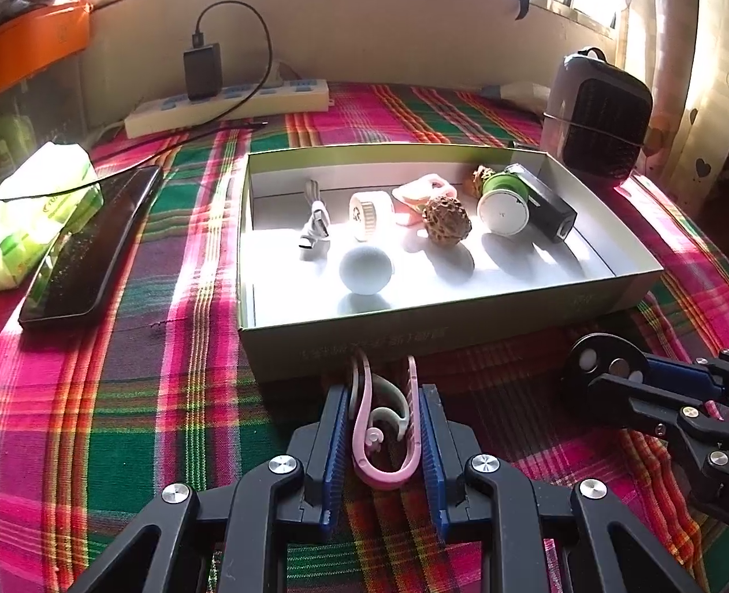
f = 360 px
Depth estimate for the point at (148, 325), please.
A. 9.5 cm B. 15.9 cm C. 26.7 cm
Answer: B. 15.9 cm
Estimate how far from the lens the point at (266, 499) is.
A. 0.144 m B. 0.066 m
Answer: B. 0.066 m
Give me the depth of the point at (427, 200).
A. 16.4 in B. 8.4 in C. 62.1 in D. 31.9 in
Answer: B. 8.4 in
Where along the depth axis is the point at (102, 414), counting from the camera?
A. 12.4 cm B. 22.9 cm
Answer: A. 12.4 cm
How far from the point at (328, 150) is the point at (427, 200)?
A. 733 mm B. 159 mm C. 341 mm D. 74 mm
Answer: D. 74 mm
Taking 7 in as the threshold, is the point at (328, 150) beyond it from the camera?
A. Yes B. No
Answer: A. Yes
